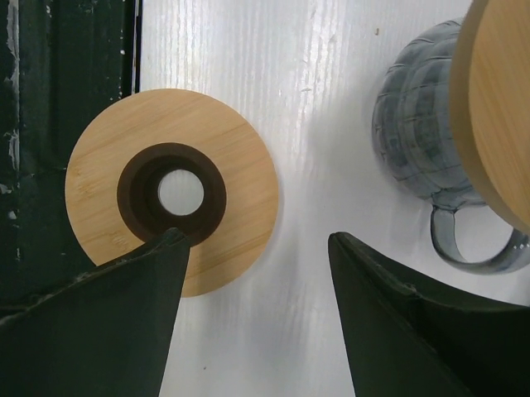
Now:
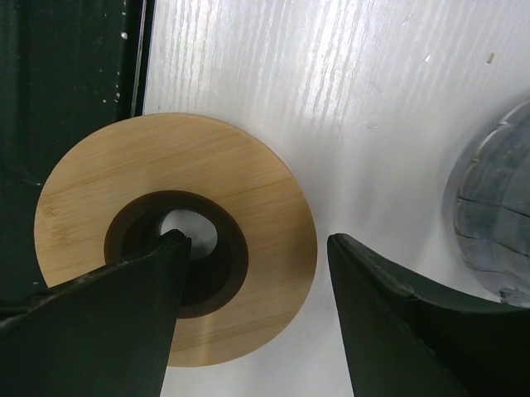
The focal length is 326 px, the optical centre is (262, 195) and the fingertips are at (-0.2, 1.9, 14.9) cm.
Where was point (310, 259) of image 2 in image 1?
[274, 185]
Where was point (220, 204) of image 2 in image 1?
[202, 151]
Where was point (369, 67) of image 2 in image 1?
[295, 50]
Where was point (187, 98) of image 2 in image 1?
[169, 86]
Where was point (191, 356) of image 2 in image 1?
[185, 287]
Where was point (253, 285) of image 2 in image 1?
[233, 213]
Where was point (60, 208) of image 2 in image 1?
[84, 169]
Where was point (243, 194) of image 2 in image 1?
[218, 141]
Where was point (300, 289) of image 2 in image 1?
[270, 210]
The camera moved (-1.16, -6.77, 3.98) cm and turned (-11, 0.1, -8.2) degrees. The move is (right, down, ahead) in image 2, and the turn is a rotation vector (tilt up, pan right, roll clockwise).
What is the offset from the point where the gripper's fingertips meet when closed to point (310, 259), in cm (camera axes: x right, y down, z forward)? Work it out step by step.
In image 1: (274, 185)
Lens distortion: small
Corrected for the turn = (274, 185) rotated by (11, -0.1, 8.2) degrees = (280, 123)
Shift in y = 123 - 259 = -136 px
Pixels from centre = 123 - 195 = -72 px
Depth = (focal length * move down - pixels from centre * move ahead) / shift = (326 * (-6.77) - (-72) * 3.98) / (-136) = (-2207.02 - (-286.56)) / (-136) = -1920.46 / (-136) = 14.1 cm
Right of the camera = (x - centre x) * depth / focal length = (310 - 262) * 14.1 / 326 = 2.1 cm
Down from the camera = (y - centre y) * depth / focal length = (259 - 195) * 14.1 / 326 = 2.8 cm
Offset = (right, down, depth) - fingertips = (2.1, 2.8, 14.1) - (-0.2, 1.9, 14.9) = (2.3, 0.9, -0.8) cm
Between the fingers? maybe
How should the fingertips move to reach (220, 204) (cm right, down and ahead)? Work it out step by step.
In image 1: (202, 151)
Lens distortion: small
Corrected for the turn = (202, 151) rotated by (11, -0.1, 8.2) degrees = (210, 76)
Shift in y = 76 - 204 = -128 px
Pixels from centre = 76 - 195 = -119 px
Depth = (focal length * move down - pixels from centre * move ahead) / shift = (326 * (-6.77) - (-119) * 3.98) / (-128) = (-2207.02 - (-473.62)) / (-128) = -1733.4 / (-128) = 13.5 cm
Right of the camera = (x - centre x) * depth / focal length = (220 - 262) * 13.5 / 326 = -1.7 cm
Down from the camera = (y - centre y) * depth / focal length = (204 - 195) * 13.5 / 326 = 0.4 cm
Offset = (right, down, depth) - fingertips = (-1.7, 0.4, 13.5) - (-0.2, 1.9, 14.9) = (-1.5, -1.5, -1.4) cm
Between the fingers? no
